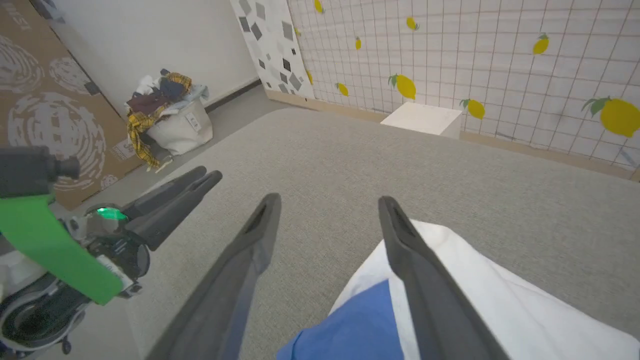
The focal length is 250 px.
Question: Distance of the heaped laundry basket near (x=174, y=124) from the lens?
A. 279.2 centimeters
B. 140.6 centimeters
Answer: B. 140.6 centimeters

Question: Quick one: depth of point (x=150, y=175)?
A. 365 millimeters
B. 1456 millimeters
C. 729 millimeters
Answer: B. 1456 millimeters

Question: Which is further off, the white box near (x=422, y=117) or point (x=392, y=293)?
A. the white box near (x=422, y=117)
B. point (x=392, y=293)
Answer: A. the white box near (x=422, y=117)

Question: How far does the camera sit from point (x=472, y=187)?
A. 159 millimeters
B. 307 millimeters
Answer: B. 307 millimeters

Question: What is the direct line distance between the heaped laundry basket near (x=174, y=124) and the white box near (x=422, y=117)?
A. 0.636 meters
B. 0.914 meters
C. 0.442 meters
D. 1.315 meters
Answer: D. 1.315 meters

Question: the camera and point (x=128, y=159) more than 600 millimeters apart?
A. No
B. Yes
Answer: B. Yes

